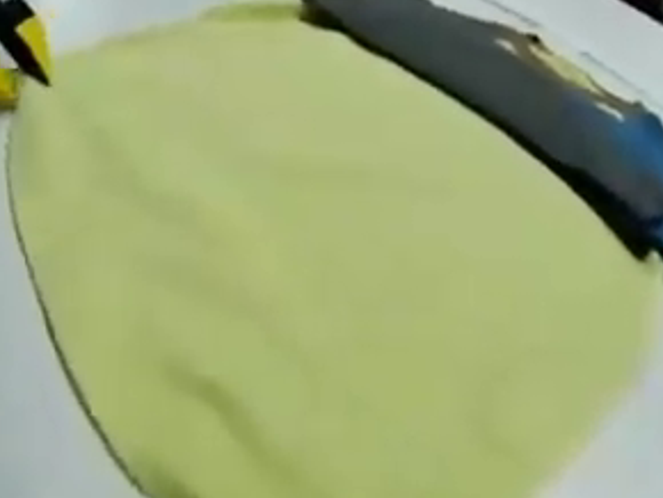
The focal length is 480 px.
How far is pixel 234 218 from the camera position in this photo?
18.3 cm

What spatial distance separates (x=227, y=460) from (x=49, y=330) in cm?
7.6

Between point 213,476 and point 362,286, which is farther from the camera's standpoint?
point 362,286

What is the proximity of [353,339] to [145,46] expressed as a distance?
0.846 ft

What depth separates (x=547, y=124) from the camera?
0.884ft

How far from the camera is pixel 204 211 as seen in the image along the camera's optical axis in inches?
7.27

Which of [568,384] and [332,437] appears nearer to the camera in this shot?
[332,437]

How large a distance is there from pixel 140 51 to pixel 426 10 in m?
0.248

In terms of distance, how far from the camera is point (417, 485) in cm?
11.9

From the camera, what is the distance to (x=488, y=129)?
0.258 metres

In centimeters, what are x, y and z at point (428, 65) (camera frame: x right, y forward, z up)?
(6.6, 30.1, 12.2)

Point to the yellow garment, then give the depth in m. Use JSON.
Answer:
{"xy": [330, 270], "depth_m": 0.170}

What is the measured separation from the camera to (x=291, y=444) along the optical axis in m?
0.123

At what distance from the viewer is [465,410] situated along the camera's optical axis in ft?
0.450

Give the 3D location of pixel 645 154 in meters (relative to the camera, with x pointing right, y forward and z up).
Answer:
(0.212, 0.273, 0.069)

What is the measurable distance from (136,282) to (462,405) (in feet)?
0.376

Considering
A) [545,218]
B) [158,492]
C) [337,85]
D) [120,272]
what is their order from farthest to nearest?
1. [337,85]
2. [545,218]
3. [120,272]
4. [158,492]

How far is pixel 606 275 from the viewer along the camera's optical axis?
0.620 ft
